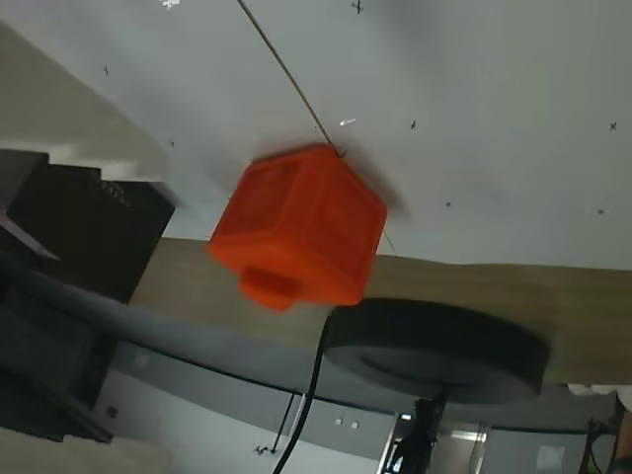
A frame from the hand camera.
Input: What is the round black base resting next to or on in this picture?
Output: The round black base is at the wooden edge of the white surface.
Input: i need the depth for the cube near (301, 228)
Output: 13.6 cm
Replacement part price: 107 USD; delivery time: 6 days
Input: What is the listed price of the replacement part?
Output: 107 USD
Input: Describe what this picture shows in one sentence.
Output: A tilted, slightly blurry view shows an orange cube-shaped block with a knob over a white surface marked with small crosses, with a round black base, a black object and a room in the background.
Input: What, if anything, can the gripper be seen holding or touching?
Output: No gripper fingers are clearly visible, so it can't be seen holding or touching anything.
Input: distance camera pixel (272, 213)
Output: 13.8 cm
